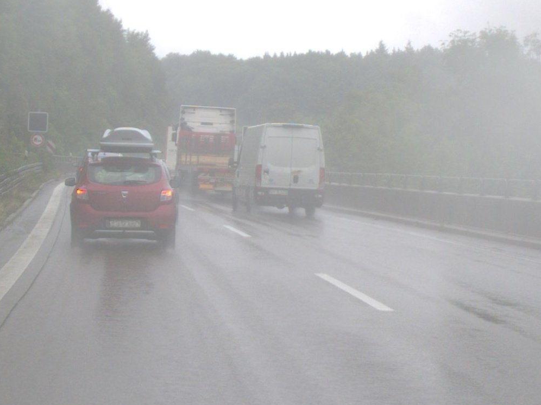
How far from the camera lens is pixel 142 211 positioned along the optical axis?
95.0ft

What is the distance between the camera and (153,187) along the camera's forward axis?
29.0m

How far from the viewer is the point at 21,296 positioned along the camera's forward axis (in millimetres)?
19566

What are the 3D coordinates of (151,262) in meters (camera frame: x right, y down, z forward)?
(-1.86, 0.94, 29.07)

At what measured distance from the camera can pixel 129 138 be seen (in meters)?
29.2

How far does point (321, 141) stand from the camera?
51.0 m

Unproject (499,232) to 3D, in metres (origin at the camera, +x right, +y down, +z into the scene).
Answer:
(4.65, 0.61, 38.00)

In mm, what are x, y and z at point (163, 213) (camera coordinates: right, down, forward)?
(-1672, 181, 29074)

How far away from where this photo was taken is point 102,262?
28879mm

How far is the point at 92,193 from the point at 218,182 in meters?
40.0

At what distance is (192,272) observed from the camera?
24.3 metres

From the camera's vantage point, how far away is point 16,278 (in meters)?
22.3

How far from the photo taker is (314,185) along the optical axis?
50.9m
